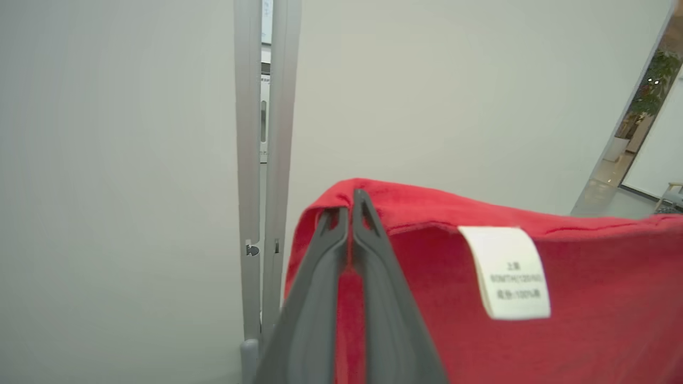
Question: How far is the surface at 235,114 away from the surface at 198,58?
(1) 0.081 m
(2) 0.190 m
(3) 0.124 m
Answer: (1) 0.081 m

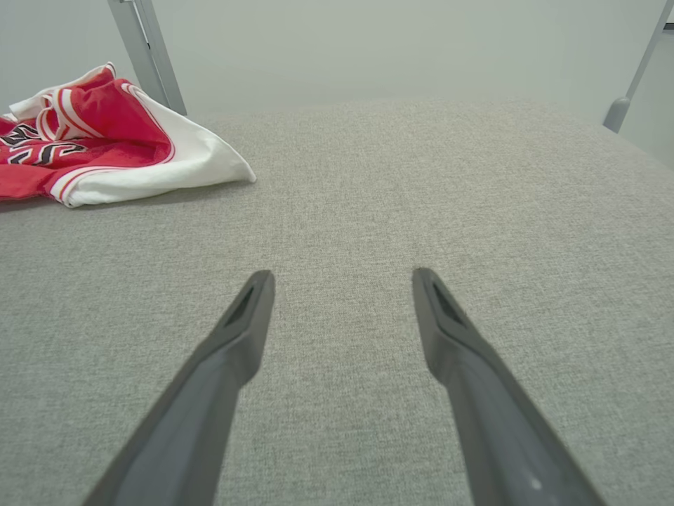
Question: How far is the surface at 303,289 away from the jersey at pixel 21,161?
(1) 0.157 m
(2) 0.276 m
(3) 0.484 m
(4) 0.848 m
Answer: (2) 0.276 m

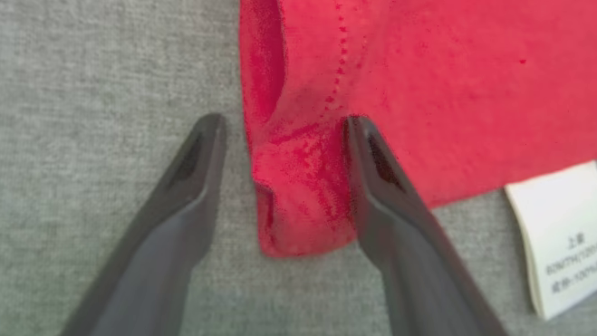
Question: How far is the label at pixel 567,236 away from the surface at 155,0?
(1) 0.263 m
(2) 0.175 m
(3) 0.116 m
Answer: (3) 0.116 m

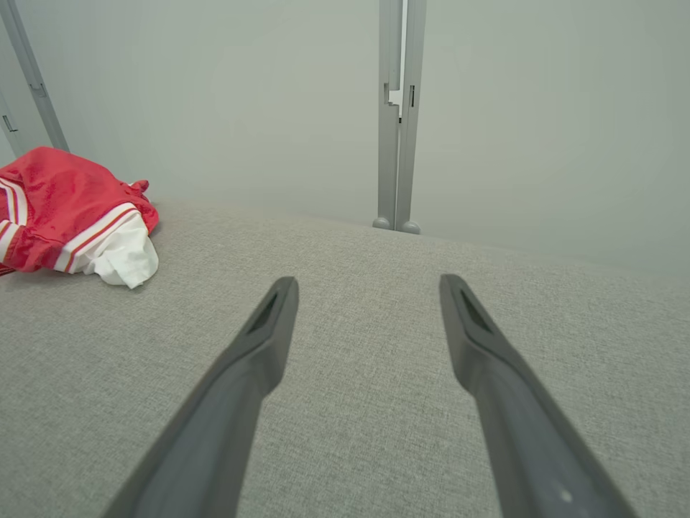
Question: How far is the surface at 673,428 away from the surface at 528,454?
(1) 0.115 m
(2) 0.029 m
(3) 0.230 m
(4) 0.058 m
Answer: (3) 0.230 m

